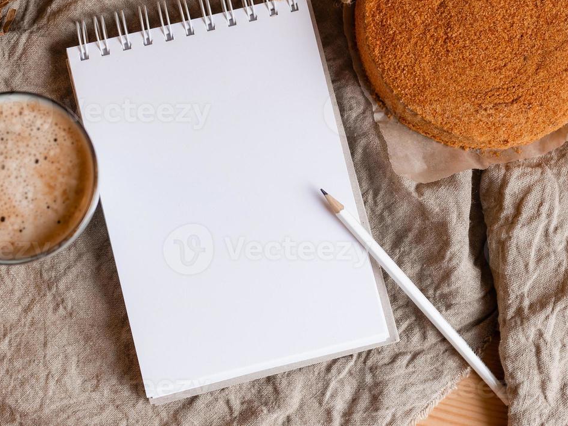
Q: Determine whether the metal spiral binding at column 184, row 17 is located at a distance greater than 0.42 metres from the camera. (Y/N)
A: Y.
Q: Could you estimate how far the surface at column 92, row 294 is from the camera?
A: 0.535 metres.
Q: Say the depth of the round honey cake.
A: 0.497 metres.
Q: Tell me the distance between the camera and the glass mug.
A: 0.464 metres.
